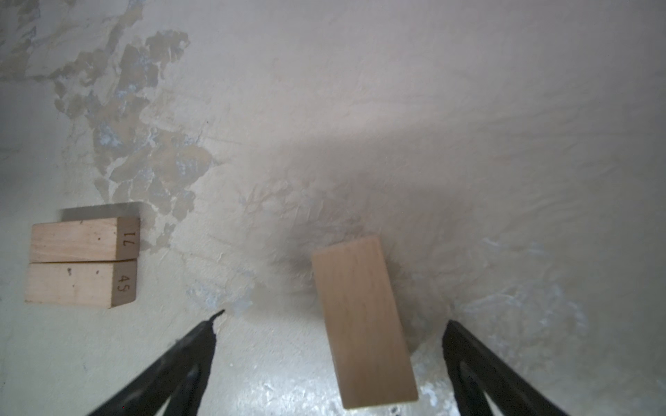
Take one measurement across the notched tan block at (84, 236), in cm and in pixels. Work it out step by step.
Real size: about 2.4 cm
Opposite edges: (84, 220), (85, 260)
Size in pixels = sqrt((85 - 84)^2 + (260 - 220)^2) = 40 px
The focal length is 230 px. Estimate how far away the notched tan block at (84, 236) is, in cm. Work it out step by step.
Distance = focal length * real size / size in pixels = 230 * 2.4 / 40 = 13.8 cm
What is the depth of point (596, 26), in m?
0.110
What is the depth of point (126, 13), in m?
0.179
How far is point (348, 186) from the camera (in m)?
0.129
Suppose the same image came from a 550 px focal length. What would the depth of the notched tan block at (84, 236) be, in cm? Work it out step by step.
Distance = focal length * real size / size in pixels = 550 * 2.4 / 40 = 33.0 cm
